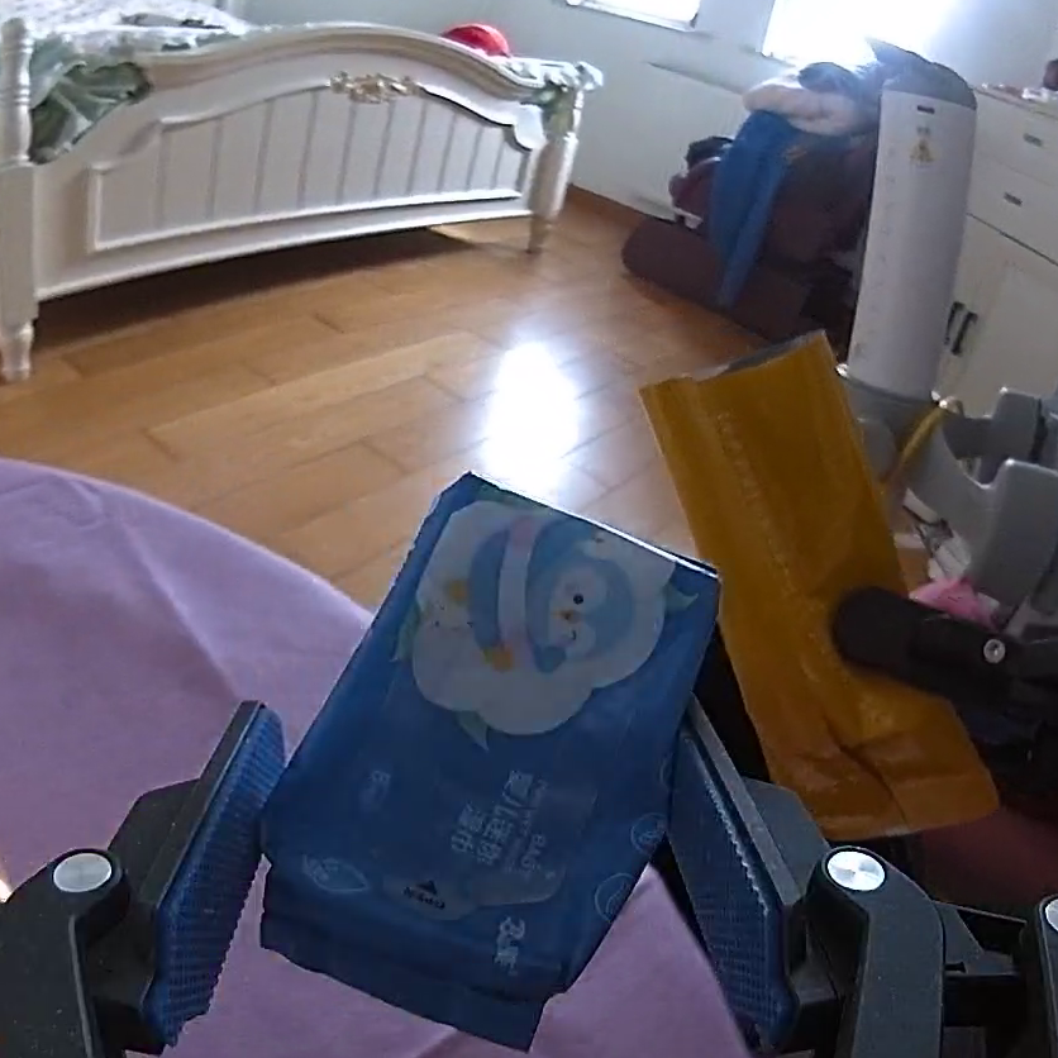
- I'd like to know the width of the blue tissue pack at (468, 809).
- 5.3 centimeters
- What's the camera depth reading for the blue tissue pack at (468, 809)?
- 10.7 centimeters
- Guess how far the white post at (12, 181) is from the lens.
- 113.4 centimeters
